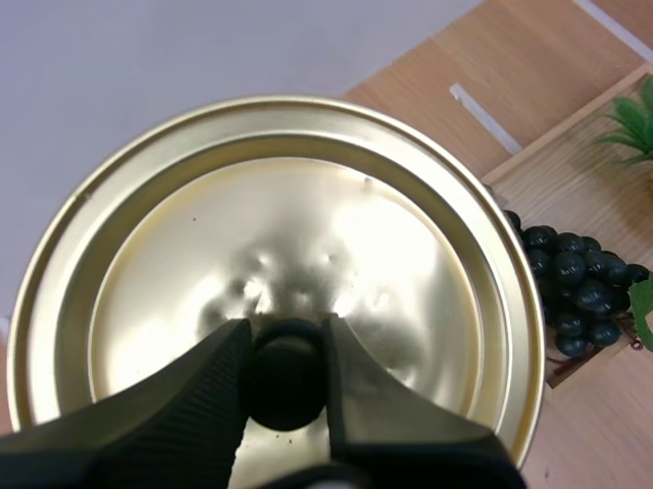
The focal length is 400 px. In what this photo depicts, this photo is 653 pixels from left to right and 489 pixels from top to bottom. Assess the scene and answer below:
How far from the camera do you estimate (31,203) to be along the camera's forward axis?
0.347m

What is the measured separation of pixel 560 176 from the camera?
334 millimetres

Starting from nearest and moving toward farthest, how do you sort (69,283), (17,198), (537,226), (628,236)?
(69,283)
(537,226)
(628,236)
(17,198)

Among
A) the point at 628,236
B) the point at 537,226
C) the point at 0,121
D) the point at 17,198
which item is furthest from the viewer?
the point at 0,121

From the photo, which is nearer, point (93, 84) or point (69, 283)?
point (69, 283)

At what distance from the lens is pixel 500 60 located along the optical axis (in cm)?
37.9

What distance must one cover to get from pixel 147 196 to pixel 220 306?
0.180 feet

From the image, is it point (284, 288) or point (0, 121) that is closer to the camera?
point (284, 288)

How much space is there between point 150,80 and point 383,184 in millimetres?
319

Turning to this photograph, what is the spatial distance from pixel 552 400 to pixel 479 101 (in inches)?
10.38

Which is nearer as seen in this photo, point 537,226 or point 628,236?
point 537,226

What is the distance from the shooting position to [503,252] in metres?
0.165

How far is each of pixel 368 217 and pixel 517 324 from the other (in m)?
0.076

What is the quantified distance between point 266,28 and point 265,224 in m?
0.304

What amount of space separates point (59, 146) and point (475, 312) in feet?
1.286

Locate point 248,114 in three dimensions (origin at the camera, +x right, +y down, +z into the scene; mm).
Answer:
(-35, -54, 165)

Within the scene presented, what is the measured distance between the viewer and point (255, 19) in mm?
392

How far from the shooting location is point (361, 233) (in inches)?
6.70

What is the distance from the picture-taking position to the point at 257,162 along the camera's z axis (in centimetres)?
17.1

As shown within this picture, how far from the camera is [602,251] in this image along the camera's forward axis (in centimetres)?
29.2

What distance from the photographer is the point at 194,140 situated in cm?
16.2

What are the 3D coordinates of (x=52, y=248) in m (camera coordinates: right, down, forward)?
(-0.110, 0.002, 0.153)

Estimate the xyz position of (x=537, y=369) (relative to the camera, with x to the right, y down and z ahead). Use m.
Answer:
(0.083, 0.051, 0.160)
